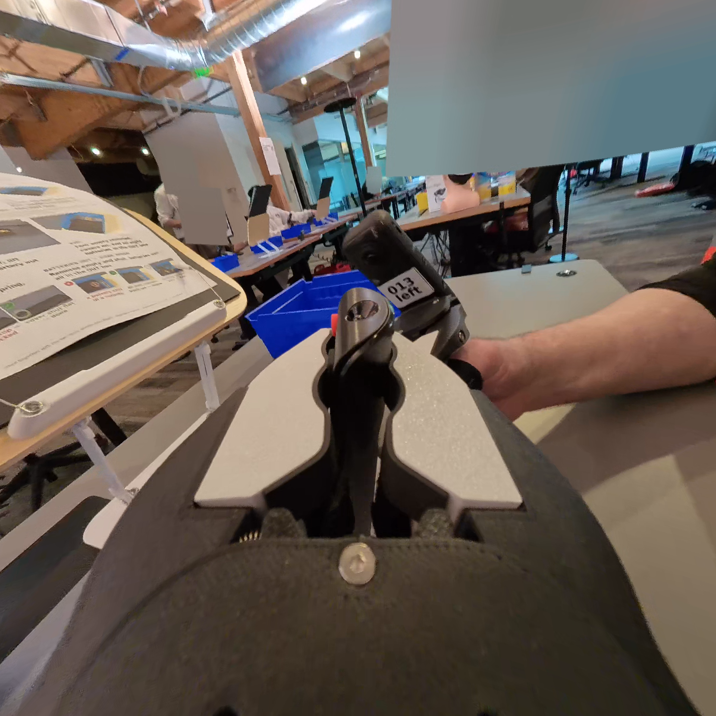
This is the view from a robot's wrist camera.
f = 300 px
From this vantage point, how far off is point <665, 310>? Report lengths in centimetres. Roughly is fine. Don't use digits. Twenty-seven centimetres
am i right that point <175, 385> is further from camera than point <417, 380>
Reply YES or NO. YES
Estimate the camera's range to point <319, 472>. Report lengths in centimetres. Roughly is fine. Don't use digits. Seven centimetres
